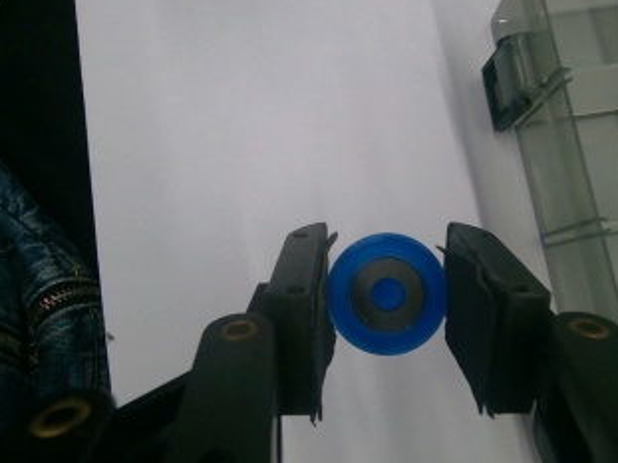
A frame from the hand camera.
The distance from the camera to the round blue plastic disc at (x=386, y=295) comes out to 0.088 m.
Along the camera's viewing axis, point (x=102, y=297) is 0.168 m out.
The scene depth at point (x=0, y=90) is 0.269 m.
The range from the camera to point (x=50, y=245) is 0.223 m.
